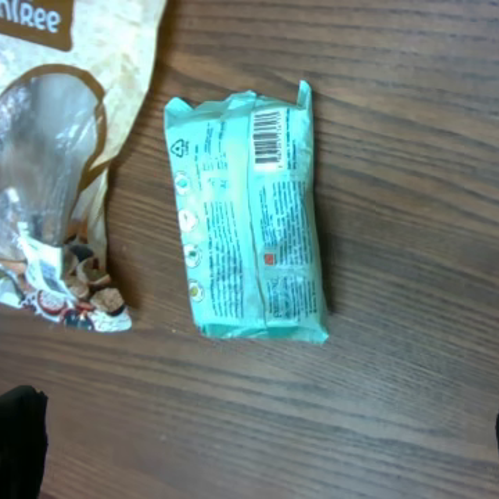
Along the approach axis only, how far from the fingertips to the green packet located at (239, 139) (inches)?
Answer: The green packet located at (239, 139): 5.6 in.
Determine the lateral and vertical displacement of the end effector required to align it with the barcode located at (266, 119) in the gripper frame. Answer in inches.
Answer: Move 0.3 in left and 1.5 in up.
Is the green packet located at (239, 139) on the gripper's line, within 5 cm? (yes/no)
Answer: yes
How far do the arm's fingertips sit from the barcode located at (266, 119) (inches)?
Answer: I estimate 5.9 in.
